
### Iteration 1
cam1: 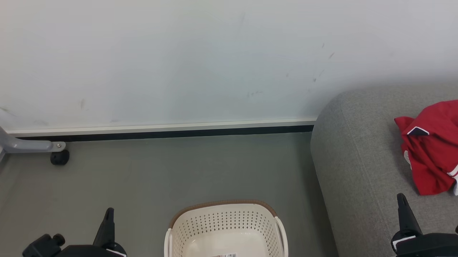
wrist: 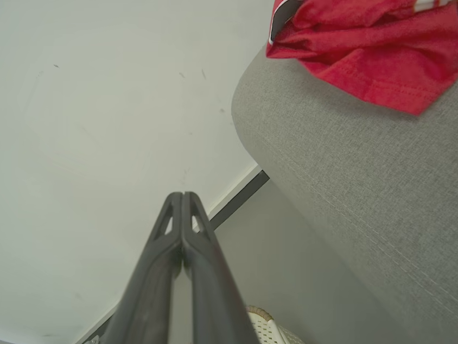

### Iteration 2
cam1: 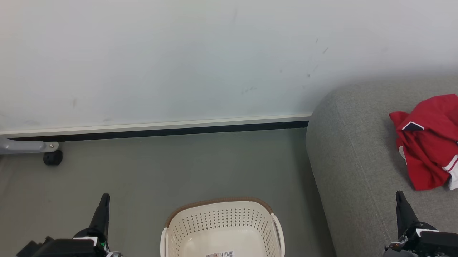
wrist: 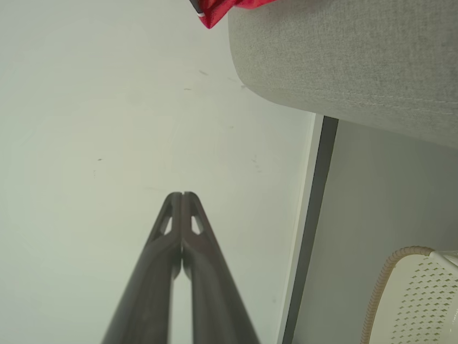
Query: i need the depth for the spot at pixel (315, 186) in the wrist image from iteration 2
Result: 75.7 cm, roughly.
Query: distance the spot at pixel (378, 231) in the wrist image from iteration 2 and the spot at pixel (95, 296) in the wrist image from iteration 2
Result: That's roughly 76.8 cm.
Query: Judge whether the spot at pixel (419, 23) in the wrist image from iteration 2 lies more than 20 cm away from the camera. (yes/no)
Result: no
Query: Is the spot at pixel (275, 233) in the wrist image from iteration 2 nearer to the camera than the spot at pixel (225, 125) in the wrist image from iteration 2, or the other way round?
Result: The nearer one is the spot at pixel (225, 125) in the wrist image from iteration 2.
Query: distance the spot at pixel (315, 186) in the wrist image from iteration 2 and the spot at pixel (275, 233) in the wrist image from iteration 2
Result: About 18.3 cm apart.
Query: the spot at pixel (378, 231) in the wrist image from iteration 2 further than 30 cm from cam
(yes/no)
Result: yes
